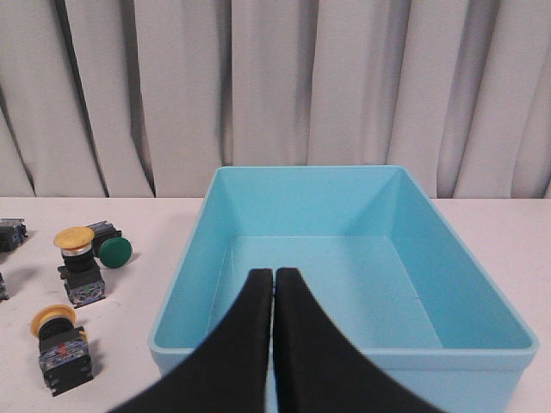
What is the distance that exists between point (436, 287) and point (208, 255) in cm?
22.4

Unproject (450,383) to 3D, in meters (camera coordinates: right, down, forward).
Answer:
(0.111, 0.117, 0.268)

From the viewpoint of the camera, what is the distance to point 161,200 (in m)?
0.682

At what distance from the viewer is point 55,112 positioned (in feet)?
2.031

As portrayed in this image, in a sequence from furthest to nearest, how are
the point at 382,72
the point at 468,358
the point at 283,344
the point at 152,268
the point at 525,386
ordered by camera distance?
the point at 382,72, the point at 152,268, the point at 525,386, the point at 468,358, the point at 283,344

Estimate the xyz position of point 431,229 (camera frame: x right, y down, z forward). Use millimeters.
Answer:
(156, 32, 419)

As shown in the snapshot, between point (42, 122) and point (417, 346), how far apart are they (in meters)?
0.580

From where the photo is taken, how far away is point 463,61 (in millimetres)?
582

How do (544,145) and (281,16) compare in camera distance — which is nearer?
(281,16)

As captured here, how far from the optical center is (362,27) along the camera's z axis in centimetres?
54.6

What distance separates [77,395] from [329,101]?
1.495 feet

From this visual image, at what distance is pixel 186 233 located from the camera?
0.590 meters

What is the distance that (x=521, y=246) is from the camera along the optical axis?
1.835ft

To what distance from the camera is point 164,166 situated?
66.3cm

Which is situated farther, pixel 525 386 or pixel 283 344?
pixel 525 386

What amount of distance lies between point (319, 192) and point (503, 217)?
11.67 inches

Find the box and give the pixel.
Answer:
(482,285)

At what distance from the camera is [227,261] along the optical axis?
0.522 metres
